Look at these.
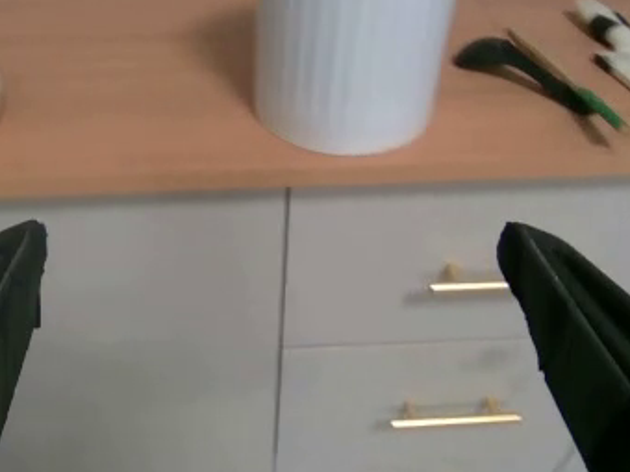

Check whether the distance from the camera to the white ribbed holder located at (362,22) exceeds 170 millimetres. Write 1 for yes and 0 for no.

1

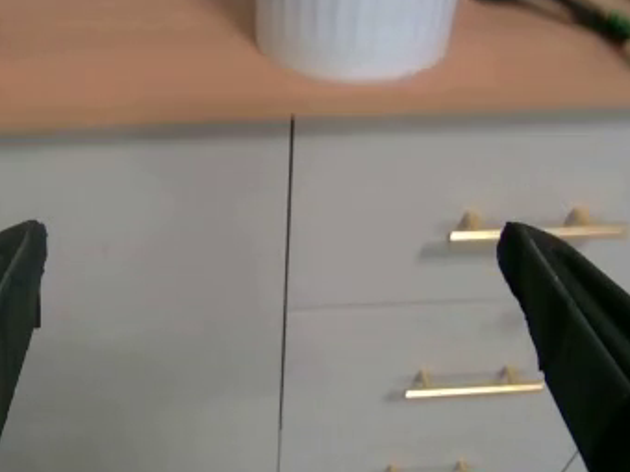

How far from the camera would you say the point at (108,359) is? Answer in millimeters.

528

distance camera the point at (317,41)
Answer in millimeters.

356

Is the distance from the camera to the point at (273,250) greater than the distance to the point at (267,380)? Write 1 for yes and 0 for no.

0

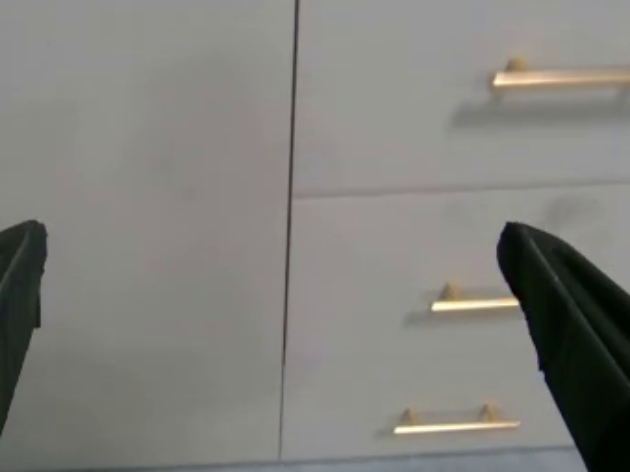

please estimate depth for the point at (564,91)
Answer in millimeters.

409

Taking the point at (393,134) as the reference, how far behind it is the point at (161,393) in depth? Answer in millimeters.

167

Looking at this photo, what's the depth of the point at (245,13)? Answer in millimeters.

339

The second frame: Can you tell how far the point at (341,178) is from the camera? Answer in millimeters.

422

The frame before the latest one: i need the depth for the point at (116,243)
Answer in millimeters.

434

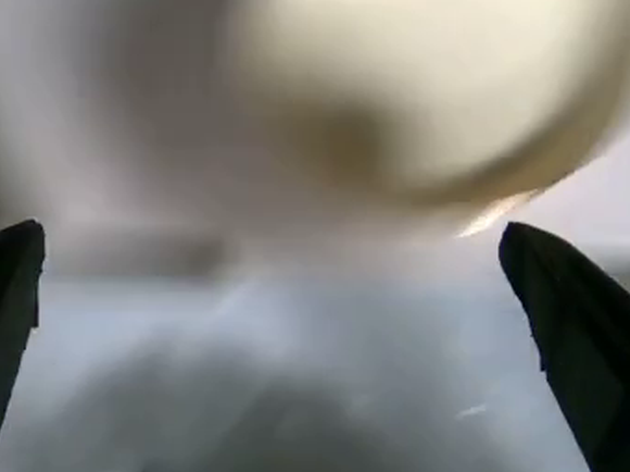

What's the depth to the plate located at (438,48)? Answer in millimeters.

248

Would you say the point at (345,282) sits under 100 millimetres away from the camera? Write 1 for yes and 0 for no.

0

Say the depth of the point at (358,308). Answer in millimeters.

240

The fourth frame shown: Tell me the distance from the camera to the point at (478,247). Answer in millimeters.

236

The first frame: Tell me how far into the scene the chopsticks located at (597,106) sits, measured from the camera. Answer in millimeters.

456

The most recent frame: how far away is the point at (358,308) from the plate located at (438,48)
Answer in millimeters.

107

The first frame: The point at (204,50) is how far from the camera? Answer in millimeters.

514

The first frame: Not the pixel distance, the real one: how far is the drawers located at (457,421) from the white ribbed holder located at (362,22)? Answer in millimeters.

445

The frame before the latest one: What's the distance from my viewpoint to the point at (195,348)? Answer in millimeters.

536

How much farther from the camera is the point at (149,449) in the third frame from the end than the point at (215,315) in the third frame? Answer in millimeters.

138

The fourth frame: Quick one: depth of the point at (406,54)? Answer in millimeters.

249

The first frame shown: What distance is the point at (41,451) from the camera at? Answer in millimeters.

626

